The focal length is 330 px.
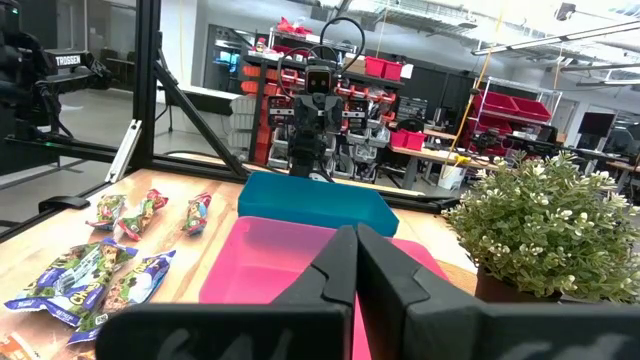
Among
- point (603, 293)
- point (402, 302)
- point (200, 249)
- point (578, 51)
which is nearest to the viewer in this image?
point (402, 302)

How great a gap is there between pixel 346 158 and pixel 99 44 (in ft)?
12.101

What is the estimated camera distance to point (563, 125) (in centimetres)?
440.0

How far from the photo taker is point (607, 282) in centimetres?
29.6

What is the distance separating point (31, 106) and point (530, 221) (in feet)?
2.889

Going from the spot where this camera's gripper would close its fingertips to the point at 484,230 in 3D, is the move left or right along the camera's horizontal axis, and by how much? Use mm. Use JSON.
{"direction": "right", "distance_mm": 159}

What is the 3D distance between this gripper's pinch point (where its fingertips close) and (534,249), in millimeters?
268

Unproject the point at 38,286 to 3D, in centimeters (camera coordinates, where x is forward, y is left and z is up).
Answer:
(29.1, 25.7, -9.5)

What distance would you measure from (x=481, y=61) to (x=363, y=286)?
5.026 metres

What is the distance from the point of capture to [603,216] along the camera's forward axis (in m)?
0.299

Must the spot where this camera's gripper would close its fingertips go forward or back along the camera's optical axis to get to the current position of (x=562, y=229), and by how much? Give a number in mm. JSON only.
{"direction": "forward", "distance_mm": 181}

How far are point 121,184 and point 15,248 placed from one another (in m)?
0.248

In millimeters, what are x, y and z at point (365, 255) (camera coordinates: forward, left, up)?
(84, -11, -19)

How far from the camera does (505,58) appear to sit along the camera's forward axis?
434.5cm

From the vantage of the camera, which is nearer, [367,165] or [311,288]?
[311,288]

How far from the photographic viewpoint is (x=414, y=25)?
13.865 ft

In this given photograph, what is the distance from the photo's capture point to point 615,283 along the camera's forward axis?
295mm

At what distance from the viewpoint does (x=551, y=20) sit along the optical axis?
395.6 cm

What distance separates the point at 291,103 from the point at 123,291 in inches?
15.50

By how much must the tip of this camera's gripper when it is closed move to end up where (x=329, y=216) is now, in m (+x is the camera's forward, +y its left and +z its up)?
(0.344, -0.001, -0.031)

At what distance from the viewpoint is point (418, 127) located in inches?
101.14

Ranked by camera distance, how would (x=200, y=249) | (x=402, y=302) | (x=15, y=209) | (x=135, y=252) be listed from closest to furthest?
1. (x=402, y=302)
2. (x=135, y=252)
3. (x=200, y=249)
4. (x=15, y=209)

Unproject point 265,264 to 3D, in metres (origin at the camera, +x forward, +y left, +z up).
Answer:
(0.432, 0.075, -0.111)

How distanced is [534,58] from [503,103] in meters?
1.479

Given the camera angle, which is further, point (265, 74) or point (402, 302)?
point (265, 74)

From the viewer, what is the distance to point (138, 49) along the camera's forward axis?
2.122 ft

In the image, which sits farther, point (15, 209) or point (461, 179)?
point (461, 179)
